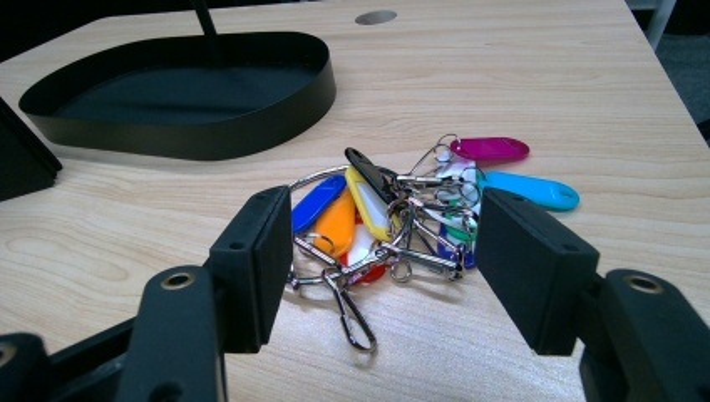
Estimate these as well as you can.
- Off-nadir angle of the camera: 47°
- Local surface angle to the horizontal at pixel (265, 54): 80°
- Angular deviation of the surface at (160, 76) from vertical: 88°
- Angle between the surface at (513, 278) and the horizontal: 79°
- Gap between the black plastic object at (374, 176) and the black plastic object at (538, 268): 5.6 cm
